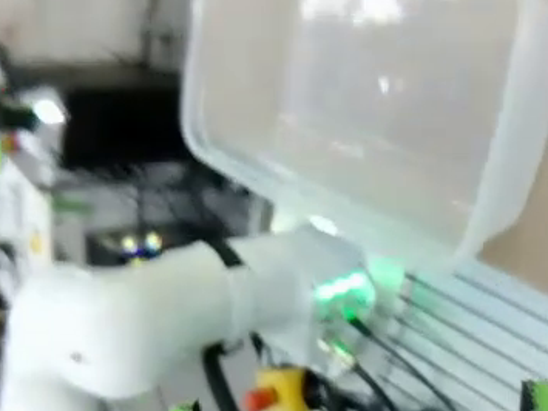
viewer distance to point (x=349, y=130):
50.8 centimetres
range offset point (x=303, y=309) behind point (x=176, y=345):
10.5 centimetres
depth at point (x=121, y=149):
166.3 centimetres
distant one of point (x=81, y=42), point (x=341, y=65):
Point (x=81, y=42)
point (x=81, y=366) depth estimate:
48.4 centimetres
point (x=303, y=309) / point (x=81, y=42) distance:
202.9 centimetres
